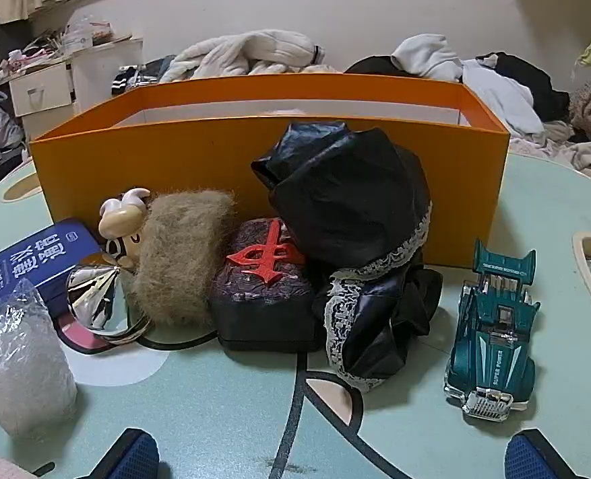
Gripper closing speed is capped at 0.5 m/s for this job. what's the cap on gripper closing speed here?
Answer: The closing speed is capped at 0.5 m/s.
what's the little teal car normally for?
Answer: Playing with or display.
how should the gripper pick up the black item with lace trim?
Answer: Gently, it looks soft and floppy.
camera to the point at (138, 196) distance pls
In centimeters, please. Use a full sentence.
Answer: The distance between the lens and the point at (138, 196) is 17.5 centimetres.
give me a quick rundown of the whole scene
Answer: A long orange open box sits on a pale green table with a row of small items in front of it, including a fuzzy brown block, a dark block with a red emblem, a black lacy item and a teal vehicle. A blue box and a clear plastic-wrapped item are on the left. Clothes are piled up in the background.
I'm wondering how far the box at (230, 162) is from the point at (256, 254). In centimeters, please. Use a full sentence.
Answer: A straight line from the point at (256, 254) to the box at (230, 162) would be 5.2 centimetres long.
